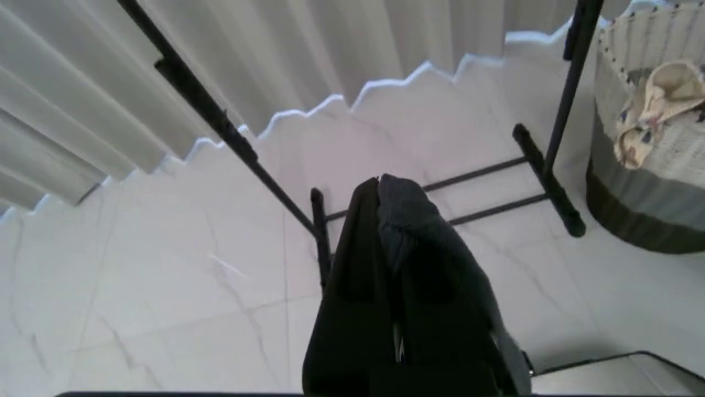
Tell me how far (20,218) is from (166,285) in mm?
1042

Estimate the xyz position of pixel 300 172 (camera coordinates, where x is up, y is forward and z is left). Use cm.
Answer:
(10.9, 136.3, 19.6)

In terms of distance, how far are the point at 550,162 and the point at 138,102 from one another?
143.3 cm

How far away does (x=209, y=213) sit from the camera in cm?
138.3

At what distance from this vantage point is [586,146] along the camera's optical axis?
107.9 centimetres

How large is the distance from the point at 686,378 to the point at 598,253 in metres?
0.421

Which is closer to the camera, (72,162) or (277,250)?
(277,250)

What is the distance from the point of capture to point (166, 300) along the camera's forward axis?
1.244 metres

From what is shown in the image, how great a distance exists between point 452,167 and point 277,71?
2.421ft

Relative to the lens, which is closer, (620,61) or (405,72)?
(620,61)

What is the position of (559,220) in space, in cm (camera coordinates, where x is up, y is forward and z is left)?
(-5.3, 100.1, -58.4)

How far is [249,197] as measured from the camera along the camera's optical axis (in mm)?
1365

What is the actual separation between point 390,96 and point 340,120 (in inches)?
8.69

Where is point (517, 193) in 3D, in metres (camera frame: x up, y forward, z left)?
(0.023, 1.076, -0.500)

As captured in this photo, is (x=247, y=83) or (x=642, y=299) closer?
(x=642, y=299)

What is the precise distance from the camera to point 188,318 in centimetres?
118.3

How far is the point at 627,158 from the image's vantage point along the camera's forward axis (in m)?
0.652

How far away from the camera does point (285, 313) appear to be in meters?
1.090

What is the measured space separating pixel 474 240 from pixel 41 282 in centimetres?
170.8

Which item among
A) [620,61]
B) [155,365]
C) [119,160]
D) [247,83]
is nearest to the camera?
[620,61]

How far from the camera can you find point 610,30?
743mm

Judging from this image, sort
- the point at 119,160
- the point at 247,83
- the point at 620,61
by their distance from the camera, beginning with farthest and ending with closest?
the point at 119,160 → the point at 247,83 → the point at 620,61

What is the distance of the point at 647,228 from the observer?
2.730 ft
